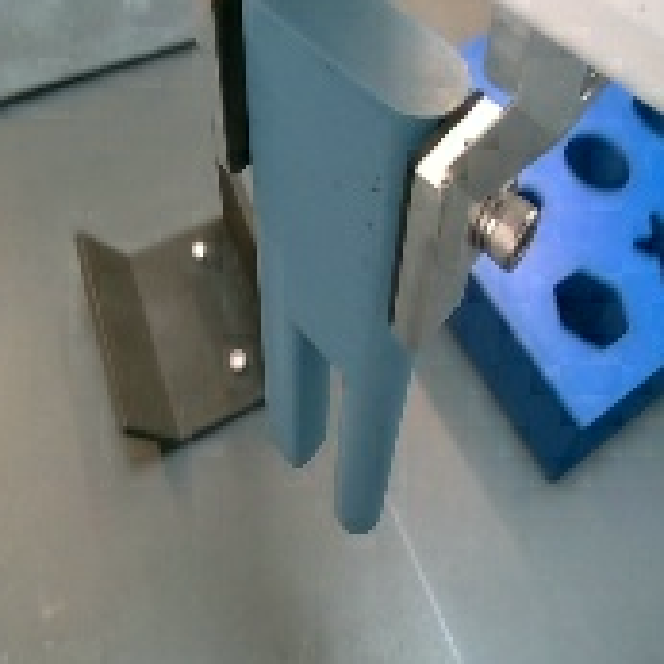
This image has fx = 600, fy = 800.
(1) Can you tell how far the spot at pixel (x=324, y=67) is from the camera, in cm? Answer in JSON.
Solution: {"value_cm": 11.8}
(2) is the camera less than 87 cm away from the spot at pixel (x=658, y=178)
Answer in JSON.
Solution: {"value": true}
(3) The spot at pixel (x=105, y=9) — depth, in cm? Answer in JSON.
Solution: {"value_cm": 50.5}
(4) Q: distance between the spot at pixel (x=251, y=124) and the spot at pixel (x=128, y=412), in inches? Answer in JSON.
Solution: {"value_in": 8.5}
